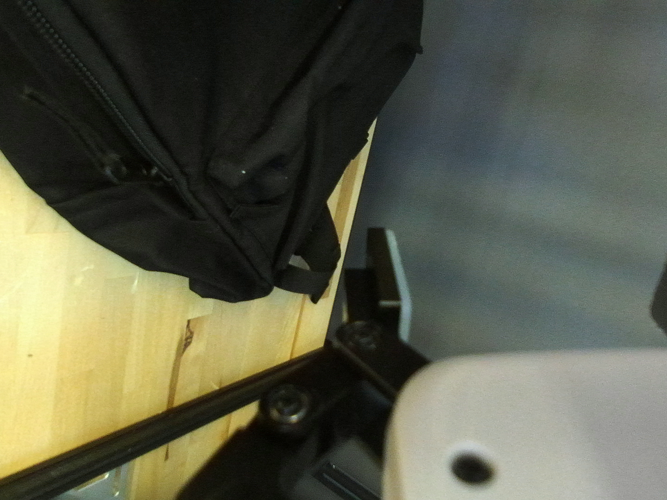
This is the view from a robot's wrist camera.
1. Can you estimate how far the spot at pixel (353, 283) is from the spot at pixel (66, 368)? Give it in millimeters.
about 319 millimeters
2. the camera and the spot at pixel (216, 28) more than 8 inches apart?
yes
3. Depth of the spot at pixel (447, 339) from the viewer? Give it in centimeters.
about 76.4 centimeters
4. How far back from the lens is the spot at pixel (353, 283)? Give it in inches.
about 5.1 inches
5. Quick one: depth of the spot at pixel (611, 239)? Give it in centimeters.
about 64.8 centimeters
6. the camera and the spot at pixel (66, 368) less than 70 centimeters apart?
yes
